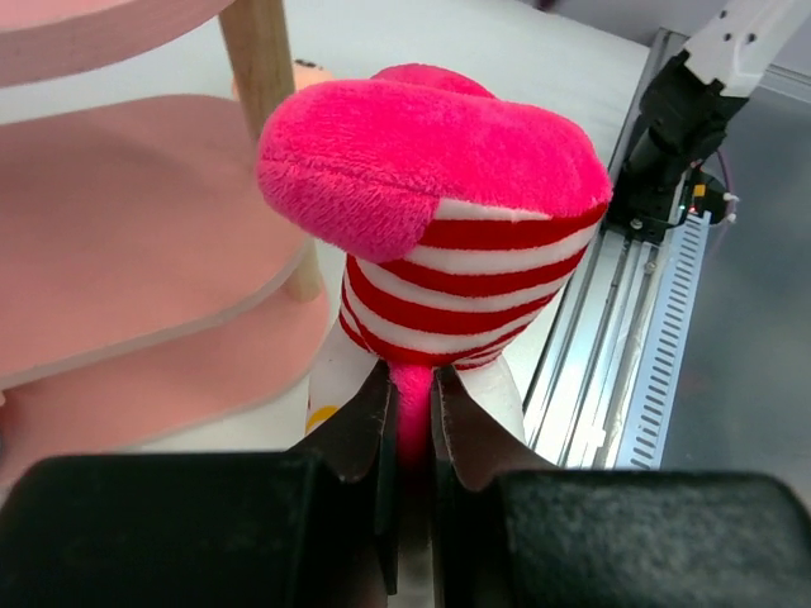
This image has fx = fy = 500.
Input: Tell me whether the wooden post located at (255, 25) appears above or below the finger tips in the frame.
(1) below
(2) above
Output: 2
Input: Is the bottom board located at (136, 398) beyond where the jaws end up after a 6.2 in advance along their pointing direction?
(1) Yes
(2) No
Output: 2
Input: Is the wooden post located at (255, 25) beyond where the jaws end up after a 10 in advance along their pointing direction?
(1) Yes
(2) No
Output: 2
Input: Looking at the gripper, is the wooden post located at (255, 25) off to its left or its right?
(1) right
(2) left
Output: 2
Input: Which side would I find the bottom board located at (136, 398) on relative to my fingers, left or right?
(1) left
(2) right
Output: 1
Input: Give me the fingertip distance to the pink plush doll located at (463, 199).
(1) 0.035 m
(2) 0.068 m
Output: 2
